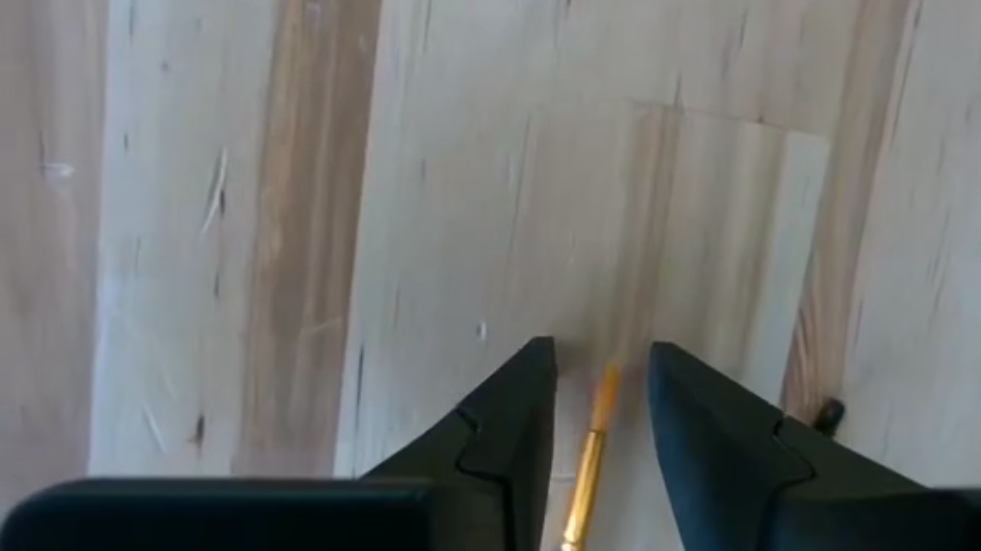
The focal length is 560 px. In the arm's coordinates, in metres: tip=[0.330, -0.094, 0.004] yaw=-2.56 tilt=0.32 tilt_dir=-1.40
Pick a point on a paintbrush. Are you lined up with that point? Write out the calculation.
Paintbrush: at (572, 546)
Where the gripper would land: (602, 375)
Error right in the image: about -0.006 m
Error up in the image: about -0.036 m
Image right, in the arm's axes = (cos(yaw), sin(yaw)) = (cos(-2.56), sin(-2.56)) = (-0.836, -0.549)
Image up, in the arm's axes = (-sin(yaw), cos(yaw)) = (0.549, -0.836)
Move = error right * image right + error up * image up = -0.006 * (-0.836, -0.549) + (-0.036) * (0.549, -0.836) = (-0.015, 0.033) m
Target = tip + move = (0.330, -0.094) + (-0.015, 0.033) = (0.315, -0.061) m
Length of the move = sqrt((-0.015)^2 + 0.033^2) = 0.036 m
Lined up (within 0.02 m)? 0.036 >= 0.02, so no
